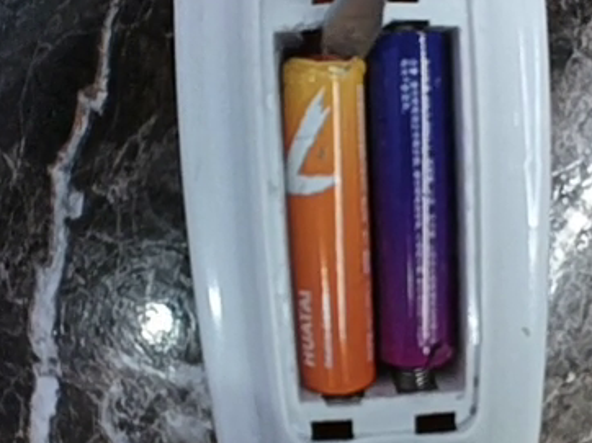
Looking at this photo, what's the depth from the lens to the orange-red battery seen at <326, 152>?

66 mm

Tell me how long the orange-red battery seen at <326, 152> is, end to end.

42 mm

